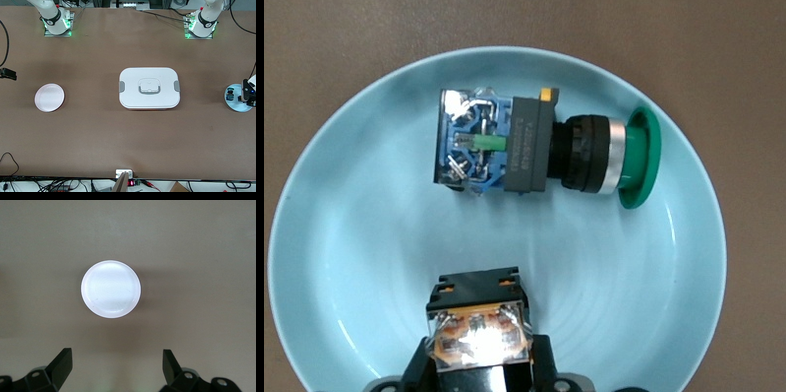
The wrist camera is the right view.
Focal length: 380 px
Q: What distance separates the small orange switch @ 479,339 from point 761,226 (millimetres)? A rough figure will do. Digits only.
A: 138
Q: I'm trying to tell which is farther from the camera, the round pale-blue plate @ 320,267 or the small orange switch @ 479,339.
A: round pale-blue plate
Q: Tell me the distance from the camera to point 761,226. Report lengths in millimetres. A rough figure will do. Digits only.
A: 179
